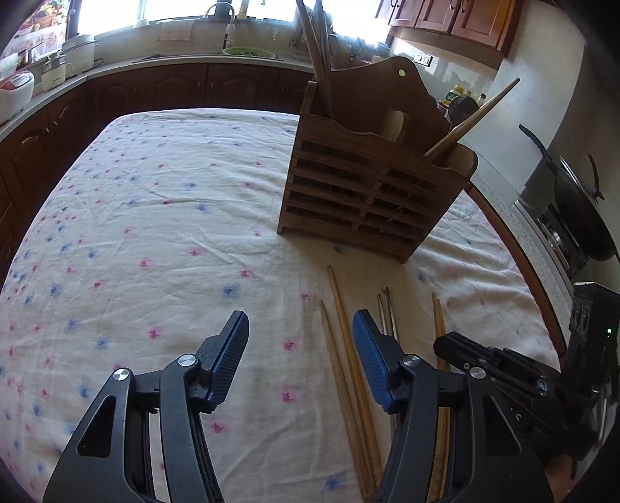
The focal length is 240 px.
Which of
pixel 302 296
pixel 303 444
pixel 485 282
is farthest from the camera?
pixel 485 282

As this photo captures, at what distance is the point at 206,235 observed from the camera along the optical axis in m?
0.20

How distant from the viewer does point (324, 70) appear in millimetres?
128

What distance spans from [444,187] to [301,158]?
120 millimetres

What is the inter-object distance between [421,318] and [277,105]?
3.996 feet

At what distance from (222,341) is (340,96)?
20.4cm

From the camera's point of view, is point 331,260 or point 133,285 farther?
point 331,260

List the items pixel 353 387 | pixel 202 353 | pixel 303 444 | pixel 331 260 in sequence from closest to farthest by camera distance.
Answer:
pixel 202 353, pixel 303 444, pixel 353 387, pixel 331 260

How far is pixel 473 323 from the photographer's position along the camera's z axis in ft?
0.69

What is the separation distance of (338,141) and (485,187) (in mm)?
481

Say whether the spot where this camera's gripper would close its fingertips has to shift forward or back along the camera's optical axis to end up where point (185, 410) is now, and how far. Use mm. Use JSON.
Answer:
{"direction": "back", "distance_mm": 78}

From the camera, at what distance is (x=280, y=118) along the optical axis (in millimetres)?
406

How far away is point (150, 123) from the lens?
329 millimetres

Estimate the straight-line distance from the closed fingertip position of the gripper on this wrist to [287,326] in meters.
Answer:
0.04

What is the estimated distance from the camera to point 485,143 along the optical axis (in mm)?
629

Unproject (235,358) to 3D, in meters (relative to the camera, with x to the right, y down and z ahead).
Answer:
(-0.027, 0.045, 0.095)

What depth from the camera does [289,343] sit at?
0.530 ft

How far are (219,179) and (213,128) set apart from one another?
15.8 cm

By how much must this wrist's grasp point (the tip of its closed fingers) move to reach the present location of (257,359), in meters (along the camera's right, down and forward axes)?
(-0.027, 0.036, 0.018)

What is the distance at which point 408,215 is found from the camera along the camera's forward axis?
197mm

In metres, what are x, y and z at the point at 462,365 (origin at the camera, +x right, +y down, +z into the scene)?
(0.128, 0.087, 0.140)

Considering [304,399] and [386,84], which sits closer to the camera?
[304,399]

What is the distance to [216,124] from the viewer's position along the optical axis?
355mm

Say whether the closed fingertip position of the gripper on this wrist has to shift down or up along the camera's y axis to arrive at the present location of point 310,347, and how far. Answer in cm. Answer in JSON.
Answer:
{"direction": "down", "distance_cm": 3.2}

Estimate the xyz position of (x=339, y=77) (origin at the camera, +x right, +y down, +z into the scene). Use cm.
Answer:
(3.5, -15.3, 16.3)

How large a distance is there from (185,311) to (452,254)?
315mm
